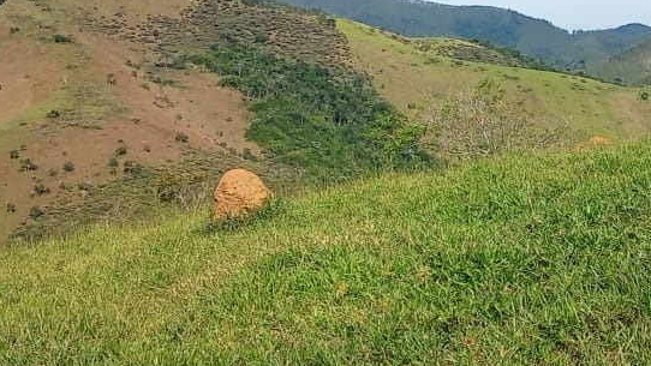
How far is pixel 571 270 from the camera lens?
17.8 feet

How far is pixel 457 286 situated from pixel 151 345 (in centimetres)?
228

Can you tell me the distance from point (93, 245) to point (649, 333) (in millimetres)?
9057

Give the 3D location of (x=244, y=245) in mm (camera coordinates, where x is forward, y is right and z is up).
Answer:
(8347, -814, -649)

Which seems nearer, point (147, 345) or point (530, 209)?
point (147, 345)

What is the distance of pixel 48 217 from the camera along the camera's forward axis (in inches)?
3379

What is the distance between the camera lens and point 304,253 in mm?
7104

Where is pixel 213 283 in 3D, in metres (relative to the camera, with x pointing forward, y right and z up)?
(7.09, -0.96, -0.89)

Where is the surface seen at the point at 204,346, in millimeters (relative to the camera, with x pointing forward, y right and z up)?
(5564, -801, -1128)

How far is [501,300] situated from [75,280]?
5326mm

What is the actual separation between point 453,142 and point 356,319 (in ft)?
101

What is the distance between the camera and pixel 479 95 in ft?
132

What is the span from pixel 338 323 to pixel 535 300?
142 cm

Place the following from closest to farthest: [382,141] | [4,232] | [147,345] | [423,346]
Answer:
[423,346] → [147,345] → [382,141] → [4,232]

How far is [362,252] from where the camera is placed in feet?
22.4

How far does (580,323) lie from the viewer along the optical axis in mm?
4558

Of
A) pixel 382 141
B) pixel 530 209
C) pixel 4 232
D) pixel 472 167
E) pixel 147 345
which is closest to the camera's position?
pixel 147 345

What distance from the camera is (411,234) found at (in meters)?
7.13

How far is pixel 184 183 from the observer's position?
57.4 ft

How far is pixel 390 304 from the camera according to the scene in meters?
5.62

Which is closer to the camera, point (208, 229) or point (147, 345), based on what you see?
point (147, 345)

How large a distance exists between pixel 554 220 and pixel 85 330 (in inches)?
161
